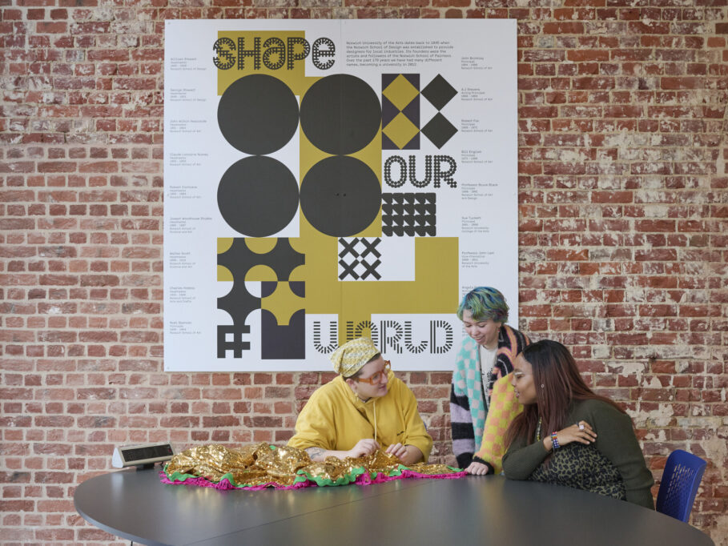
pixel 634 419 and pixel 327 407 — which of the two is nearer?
pixel 327 407

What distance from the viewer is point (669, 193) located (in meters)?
4.37

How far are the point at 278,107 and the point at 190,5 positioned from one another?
83 centimetres

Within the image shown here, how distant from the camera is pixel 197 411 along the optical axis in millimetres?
4407

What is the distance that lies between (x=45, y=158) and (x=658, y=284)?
384 cm

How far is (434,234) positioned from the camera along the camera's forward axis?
437cm

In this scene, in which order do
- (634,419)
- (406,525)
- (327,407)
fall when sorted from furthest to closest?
1. (634,419)
2. (327,407)
3. (406,525)

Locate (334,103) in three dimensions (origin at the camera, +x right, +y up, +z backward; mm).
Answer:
(-180, 1033, -4418)

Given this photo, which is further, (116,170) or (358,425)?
(116,170)

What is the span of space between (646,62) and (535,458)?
9.16ft

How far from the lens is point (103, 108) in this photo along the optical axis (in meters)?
4.49

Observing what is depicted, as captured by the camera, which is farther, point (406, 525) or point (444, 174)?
point (444, 174)

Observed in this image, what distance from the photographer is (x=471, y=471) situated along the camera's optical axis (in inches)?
119

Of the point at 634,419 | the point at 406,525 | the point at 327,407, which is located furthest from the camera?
the point at 634,419

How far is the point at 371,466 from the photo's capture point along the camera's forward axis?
301 cm

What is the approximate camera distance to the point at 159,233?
445cm

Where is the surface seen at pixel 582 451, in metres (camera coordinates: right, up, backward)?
(0.82, -0.67, -2.71)

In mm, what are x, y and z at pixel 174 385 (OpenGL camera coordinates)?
(-1152, -684, -4418)

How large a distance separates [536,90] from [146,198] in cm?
247

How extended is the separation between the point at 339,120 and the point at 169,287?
145 cm

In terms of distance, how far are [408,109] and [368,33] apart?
52 centimetres

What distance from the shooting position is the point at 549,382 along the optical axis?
9.18 feet

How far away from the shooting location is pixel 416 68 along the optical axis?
440 cm
